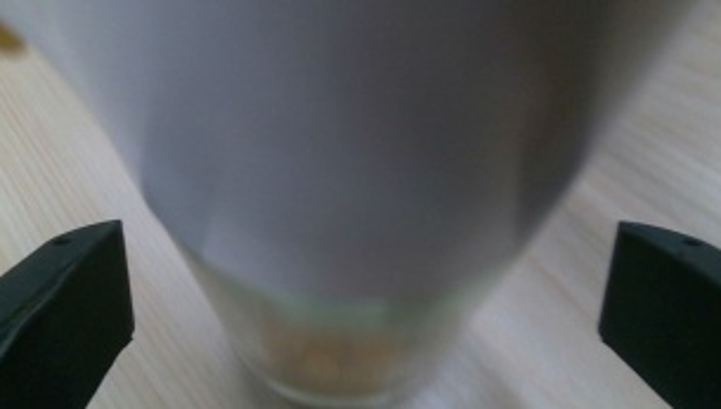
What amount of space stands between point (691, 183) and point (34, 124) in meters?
0.236

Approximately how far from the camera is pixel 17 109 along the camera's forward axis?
0.601 ft

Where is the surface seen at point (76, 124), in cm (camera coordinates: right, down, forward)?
(-10.5, -3.0, 18.1)

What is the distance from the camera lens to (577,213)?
0.179 m

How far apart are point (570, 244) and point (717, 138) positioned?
76mm

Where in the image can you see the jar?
[351, 161]

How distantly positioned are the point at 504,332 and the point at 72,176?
0.151 m

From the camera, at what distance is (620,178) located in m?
0.187

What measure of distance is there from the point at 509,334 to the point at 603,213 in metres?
0.056

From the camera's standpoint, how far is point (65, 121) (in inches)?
7.14

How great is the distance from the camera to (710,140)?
0.197 m

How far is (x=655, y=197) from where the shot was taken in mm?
184

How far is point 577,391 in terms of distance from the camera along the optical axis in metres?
0.150

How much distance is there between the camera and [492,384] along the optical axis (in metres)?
0.150

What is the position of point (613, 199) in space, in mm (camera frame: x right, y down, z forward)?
(86, -2, 183)
